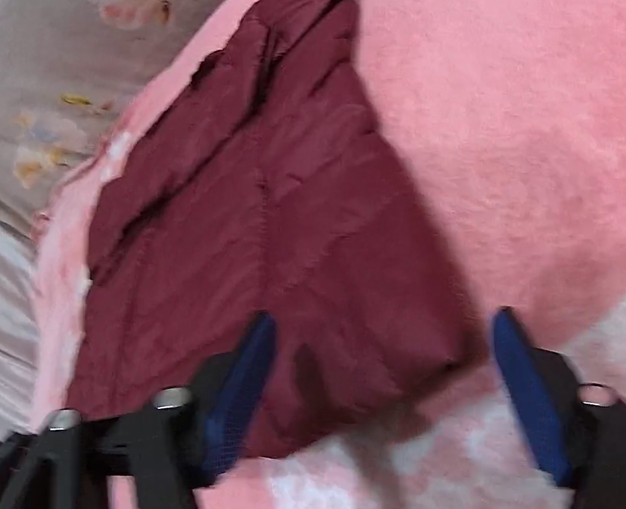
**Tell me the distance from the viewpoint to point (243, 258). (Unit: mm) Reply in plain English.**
In this image, the depth of point (243, 258) is roughly 221mm.

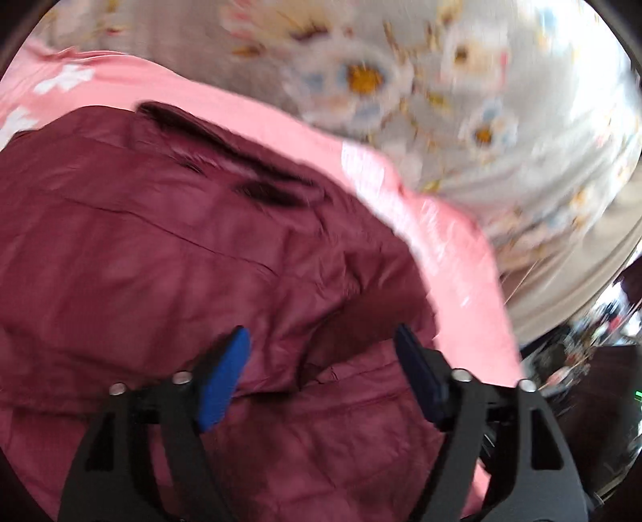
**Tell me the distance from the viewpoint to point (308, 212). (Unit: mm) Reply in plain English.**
In this image, the depth of point (308, 212) is roughly 250mm.

